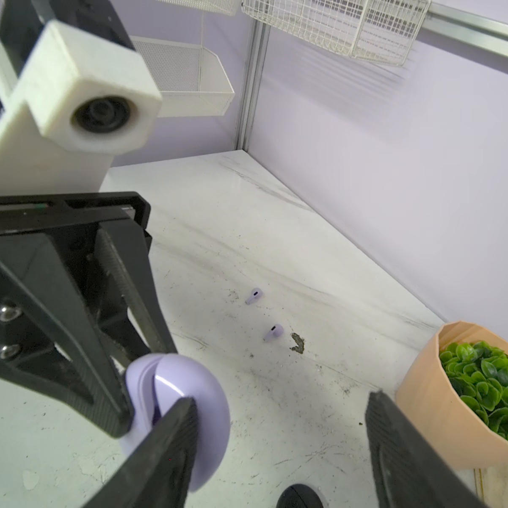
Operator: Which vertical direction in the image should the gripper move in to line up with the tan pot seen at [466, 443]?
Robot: down
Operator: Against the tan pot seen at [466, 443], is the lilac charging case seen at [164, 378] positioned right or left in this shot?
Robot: left
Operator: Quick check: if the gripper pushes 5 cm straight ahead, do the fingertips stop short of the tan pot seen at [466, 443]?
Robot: yes
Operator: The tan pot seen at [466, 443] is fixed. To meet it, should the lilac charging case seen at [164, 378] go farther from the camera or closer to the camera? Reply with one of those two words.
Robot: farther
